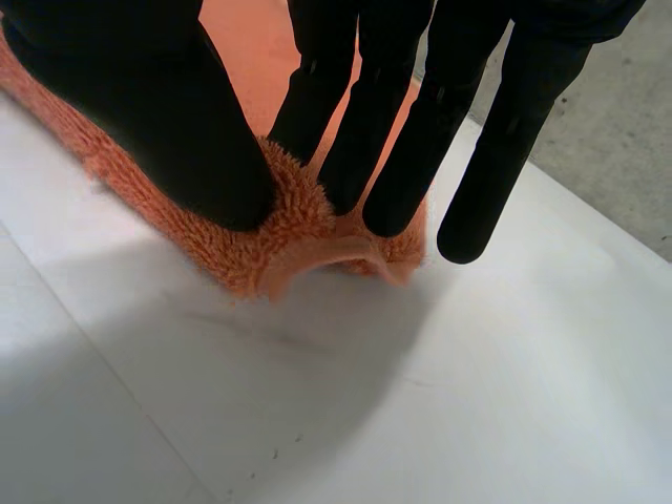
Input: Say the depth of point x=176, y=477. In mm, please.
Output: The camera is 82 millimeters from point x=176, y=477.
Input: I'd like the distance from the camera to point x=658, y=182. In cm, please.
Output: Depth: 46 centimeters.
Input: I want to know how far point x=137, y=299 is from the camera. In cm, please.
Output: I'd say 10 centimeters.
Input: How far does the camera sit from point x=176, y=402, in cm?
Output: Close to 9 centimeters.
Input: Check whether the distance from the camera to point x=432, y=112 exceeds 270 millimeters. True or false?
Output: False
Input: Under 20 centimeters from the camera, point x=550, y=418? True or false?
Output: True
